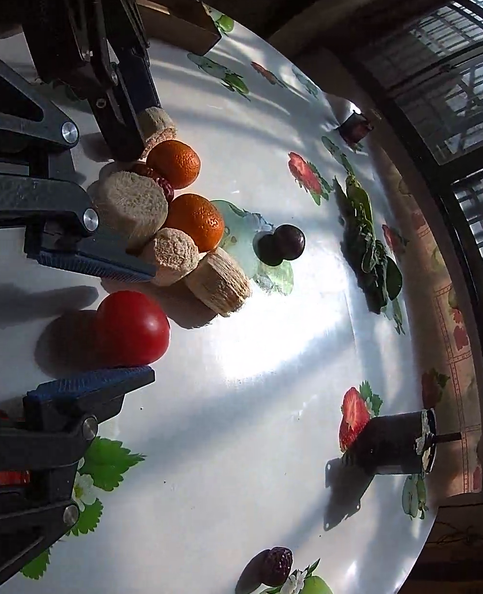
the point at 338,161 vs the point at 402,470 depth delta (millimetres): 240
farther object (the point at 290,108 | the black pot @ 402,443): point at 290,108
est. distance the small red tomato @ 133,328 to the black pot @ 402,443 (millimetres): 222
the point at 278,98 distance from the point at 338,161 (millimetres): 140
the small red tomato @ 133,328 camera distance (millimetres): 101
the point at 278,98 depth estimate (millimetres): 374
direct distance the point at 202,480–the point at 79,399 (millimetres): 85
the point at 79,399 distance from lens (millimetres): 66
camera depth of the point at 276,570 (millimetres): 110
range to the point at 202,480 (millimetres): 121
